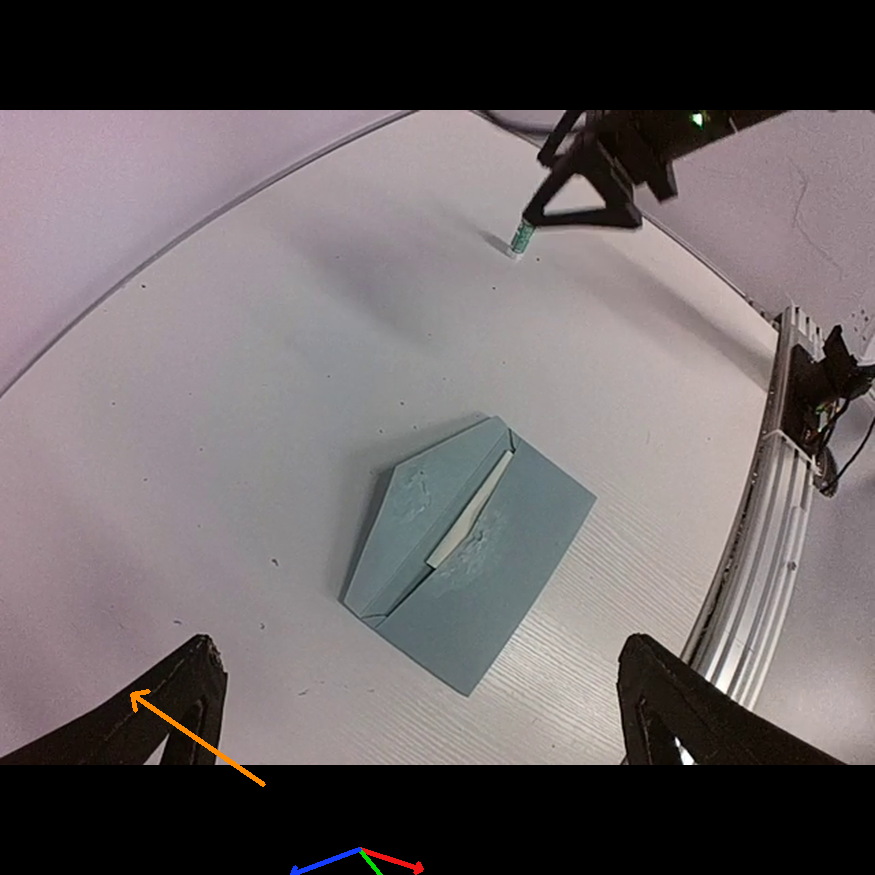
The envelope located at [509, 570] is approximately 16 centimeters in width.
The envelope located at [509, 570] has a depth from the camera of 38 centimeters.
